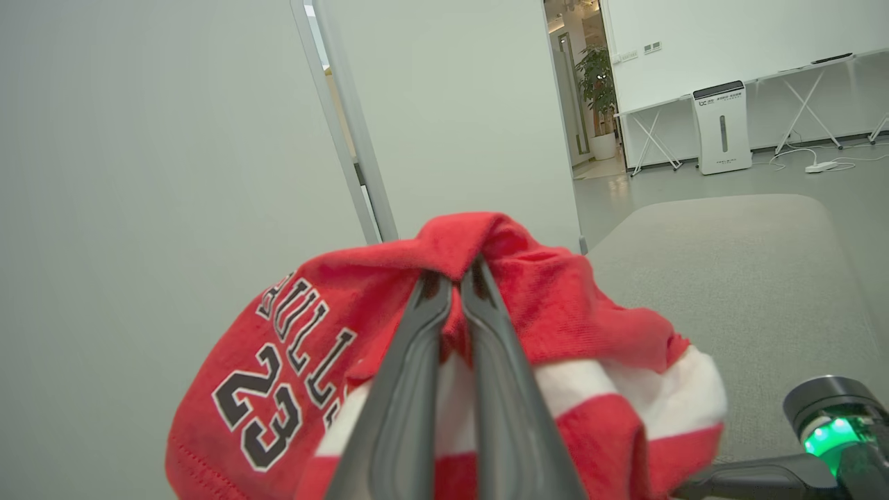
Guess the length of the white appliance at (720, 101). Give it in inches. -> 26.1 in
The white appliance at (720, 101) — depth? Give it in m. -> 2.486 m
